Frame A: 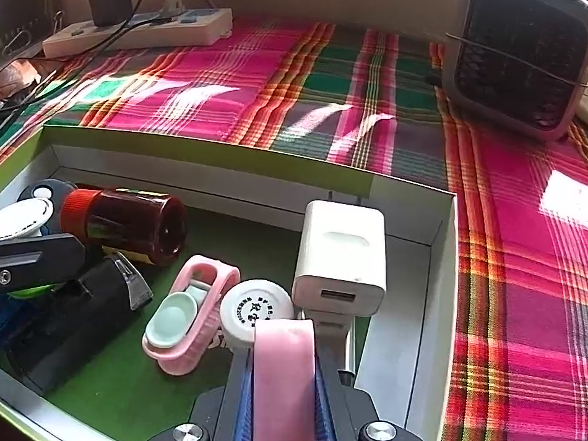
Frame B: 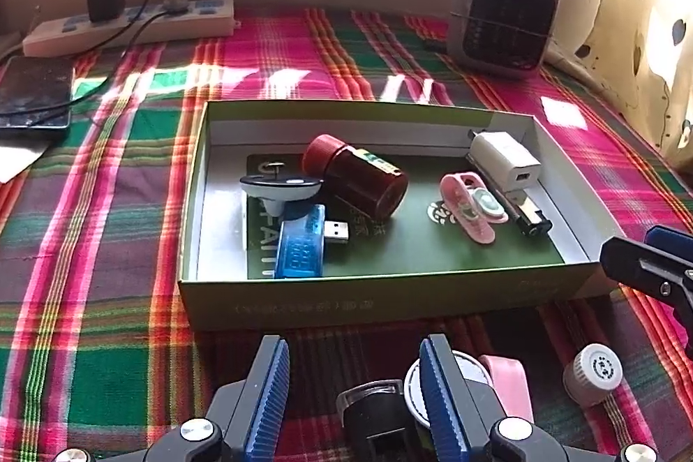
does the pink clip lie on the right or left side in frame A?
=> left
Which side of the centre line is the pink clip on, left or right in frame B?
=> right
